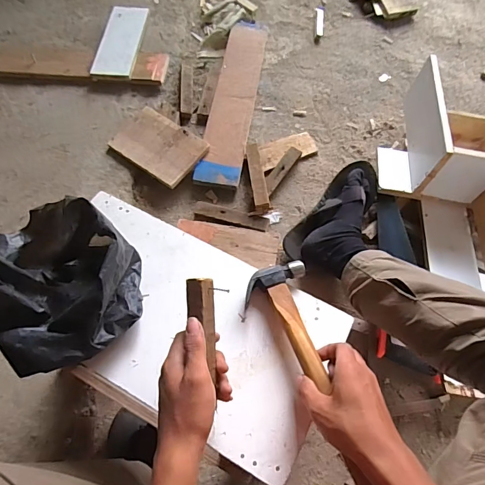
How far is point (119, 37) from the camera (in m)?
1.029
